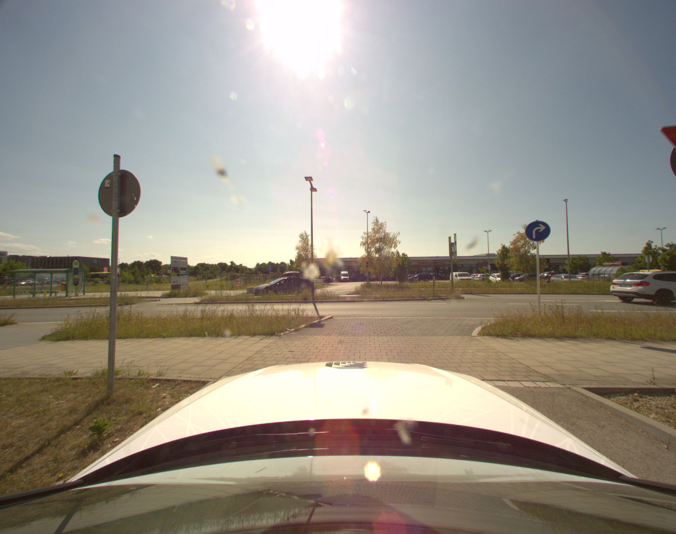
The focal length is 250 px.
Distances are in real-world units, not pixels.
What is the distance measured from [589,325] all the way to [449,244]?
634 inches

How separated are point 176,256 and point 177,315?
16.8 metres

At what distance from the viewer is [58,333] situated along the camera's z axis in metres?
7.21

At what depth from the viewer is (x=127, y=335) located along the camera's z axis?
6773 millimetres

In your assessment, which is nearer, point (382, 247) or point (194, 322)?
point (194, 322)

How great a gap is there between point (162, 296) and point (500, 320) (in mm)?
24270

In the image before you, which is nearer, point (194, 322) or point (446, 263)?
point (194, 322)

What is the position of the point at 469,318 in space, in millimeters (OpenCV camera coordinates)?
(4346, 1799, 8643)

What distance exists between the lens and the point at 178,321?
8.08m

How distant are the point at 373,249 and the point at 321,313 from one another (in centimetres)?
1897

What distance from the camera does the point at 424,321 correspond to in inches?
325

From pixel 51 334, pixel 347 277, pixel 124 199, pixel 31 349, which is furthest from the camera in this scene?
pixel 347 277

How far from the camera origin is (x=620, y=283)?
12347 mm

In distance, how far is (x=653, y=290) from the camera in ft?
38.6

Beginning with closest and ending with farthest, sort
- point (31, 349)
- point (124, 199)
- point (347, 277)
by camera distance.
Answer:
1. point (124, 199)
2. point (31, 349)
3. point (347, 277)

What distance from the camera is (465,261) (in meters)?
74.2

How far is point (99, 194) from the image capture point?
10.4ft

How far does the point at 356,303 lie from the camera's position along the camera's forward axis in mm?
13079

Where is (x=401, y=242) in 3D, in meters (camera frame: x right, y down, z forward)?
(6.79, -2.65, 29.38)

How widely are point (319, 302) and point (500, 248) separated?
2825 cm

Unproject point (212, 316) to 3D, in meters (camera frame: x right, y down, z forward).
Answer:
(-4.39, 1.69, 8.54)

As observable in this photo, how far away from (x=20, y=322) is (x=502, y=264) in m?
38.9

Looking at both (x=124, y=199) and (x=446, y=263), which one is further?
(x=446, y=263)
